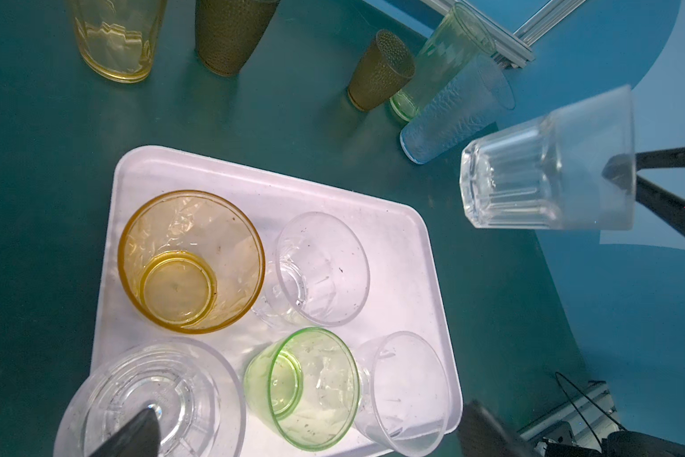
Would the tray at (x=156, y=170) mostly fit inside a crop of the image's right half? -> no
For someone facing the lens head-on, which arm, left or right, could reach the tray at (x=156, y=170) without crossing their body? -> right
